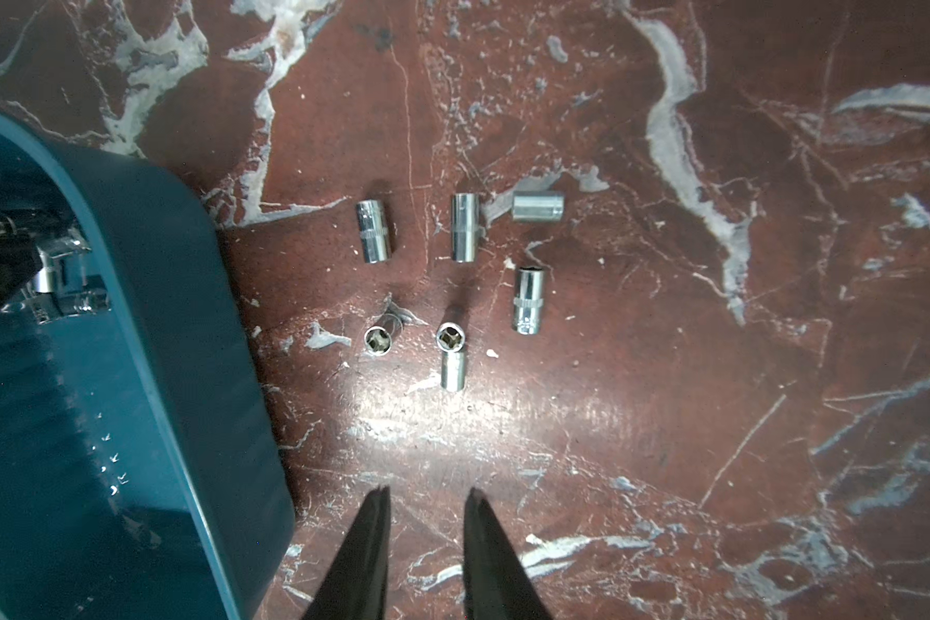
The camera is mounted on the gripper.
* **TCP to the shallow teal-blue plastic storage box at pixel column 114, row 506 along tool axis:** 9.2 centimeters.
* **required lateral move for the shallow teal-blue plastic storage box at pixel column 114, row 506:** Left.
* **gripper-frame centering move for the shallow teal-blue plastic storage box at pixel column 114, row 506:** Left by 21.1 centimeters, then down by 13.1 centimeters.
